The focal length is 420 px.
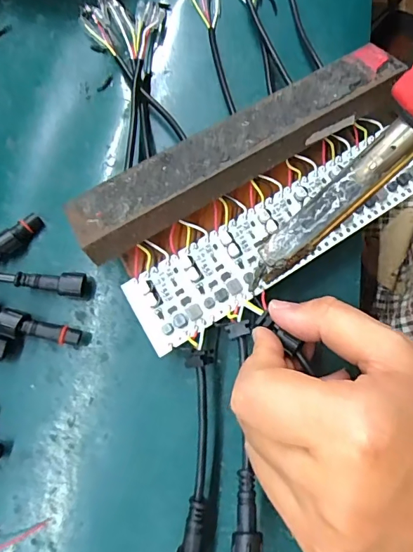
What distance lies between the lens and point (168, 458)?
0.745 ft

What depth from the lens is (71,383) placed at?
0.780 feet

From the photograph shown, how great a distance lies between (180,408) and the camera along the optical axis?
232mm

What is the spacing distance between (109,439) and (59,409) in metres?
0.030

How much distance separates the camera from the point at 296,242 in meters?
0.181

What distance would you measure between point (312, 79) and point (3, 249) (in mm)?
191

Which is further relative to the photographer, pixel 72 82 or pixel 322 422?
pixel 72 82

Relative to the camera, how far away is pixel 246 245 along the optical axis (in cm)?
22.3

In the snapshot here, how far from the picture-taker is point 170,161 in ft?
0.687

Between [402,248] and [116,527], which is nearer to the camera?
[116,527]

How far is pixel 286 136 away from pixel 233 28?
0.123 m

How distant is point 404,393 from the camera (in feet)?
0.497

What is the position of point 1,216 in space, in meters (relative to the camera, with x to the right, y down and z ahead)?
(-0.117, -0.037, 0.257)

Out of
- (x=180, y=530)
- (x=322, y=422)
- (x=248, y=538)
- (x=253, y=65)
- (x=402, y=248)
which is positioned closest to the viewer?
(x=322, y=422)

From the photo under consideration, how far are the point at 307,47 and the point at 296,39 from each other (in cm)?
1.1

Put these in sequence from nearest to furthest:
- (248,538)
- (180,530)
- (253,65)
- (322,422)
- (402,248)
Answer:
(322,422) < (248,538) < (180,530) < (253,65) < (402,248)

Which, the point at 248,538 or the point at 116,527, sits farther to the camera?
the point at 116,527

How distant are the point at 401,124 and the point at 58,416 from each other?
212 mm

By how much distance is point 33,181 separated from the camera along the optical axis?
0.852 feet

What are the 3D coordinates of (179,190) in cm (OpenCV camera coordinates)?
(-1.2, -4.1, 20.0)

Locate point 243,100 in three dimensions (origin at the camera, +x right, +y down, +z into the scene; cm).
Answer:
(2.4, -11.6, 26.2)

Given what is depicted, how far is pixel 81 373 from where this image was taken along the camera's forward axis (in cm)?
23.8
